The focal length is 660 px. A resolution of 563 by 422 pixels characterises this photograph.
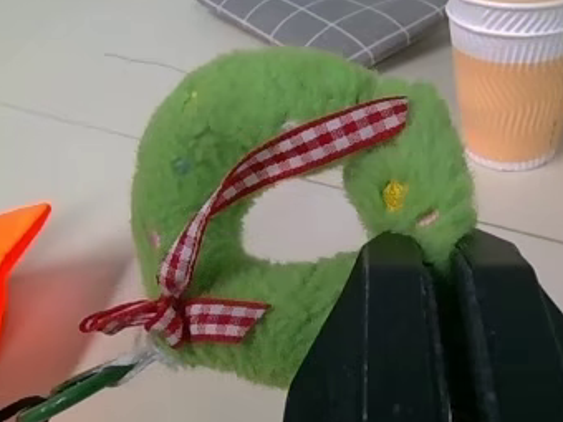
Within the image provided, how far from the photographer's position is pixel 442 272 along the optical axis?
0.090 meters

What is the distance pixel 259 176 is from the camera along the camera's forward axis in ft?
0.359

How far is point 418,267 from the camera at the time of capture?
3.14 inches

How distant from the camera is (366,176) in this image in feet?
0.328

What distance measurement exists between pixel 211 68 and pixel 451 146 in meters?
0.044

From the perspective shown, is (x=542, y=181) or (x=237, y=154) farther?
(x=542, y=181)

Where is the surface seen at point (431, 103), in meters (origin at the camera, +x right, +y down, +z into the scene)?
(0.023, -0.016, 0.097)

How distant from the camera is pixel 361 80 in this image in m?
0.107

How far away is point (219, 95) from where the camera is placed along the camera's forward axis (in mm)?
111

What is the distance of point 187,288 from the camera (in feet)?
0.363

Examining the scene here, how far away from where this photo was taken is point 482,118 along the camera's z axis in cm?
33.7

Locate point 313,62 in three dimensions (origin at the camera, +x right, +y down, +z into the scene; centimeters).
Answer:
(0.6, -2.5, 11.0)

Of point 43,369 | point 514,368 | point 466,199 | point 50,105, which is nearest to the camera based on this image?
point 514,368

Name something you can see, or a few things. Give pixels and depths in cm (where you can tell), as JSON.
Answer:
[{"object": "red checked ribbon", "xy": [287, 156], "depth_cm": 10.6}, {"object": "small green clip", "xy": [90, 388]}]

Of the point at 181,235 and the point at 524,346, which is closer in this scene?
the point at 524,346

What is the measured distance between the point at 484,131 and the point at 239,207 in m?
0.259

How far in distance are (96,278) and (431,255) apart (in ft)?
0.813
